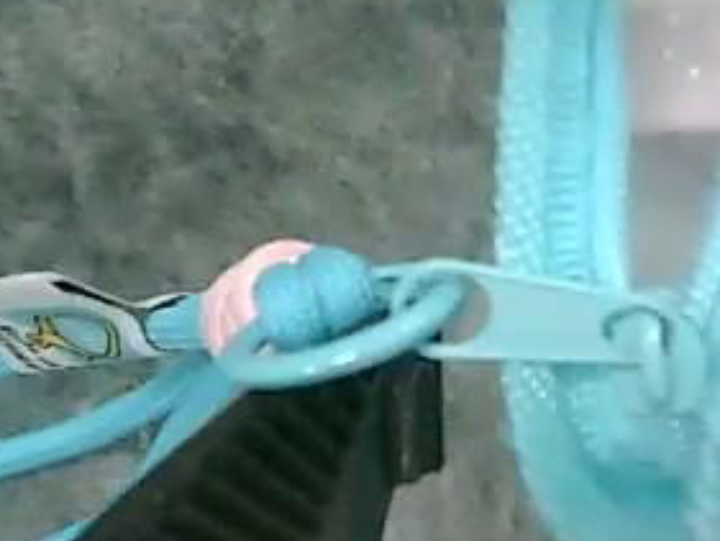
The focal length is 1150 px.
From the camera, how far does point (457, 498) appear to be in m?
0.225

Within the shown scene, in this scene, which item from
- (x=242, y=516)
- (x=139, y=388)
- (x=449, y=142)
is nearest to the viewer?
(x=242, y=516)

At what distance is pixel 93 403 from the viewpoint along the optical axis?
0.688 feet

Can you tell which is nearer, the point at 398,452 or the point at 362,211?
the point at 398,452

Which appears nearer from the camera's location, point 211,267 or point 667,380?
point 667,380

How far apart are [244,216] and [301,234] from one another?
0.036 feet

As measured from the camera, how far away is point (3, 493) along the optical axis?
205 millimetres

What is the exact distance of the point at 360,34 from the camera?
0.751 ft

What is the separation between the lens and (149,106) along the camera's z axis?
0.217 metres

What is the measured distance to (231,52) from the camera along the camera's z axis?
22.2 cm

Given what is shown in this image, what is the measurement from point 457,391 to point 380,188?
0.042m

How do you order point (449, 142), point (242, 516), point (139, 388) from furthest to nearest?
point (449, 142)
point (139, 388)
point (242, 516)

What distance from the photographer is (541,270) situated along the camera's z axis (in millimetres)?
113

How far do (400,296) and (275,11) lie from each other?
133 mm

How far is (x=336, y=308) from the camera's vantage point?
104 millimetres

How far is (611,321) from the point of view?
0.105 meters

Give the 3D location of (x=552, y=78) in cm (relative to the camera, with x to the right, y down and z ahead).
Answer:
(1.9, -1.9, 11.4)

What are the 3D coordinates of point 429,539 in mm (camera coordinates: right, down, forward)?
(13, 50, 223)

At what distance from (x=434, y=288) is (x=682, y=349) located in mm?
24

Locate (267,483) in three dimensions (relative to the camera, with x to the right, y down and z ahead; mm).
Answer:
(-8, 18, 104)

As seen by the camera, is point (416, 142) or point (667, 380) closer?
point (667, 380)

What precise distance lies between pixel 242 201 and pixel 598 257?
4.55 inches

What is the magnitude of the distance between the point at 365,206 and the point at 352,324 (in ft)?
0.400
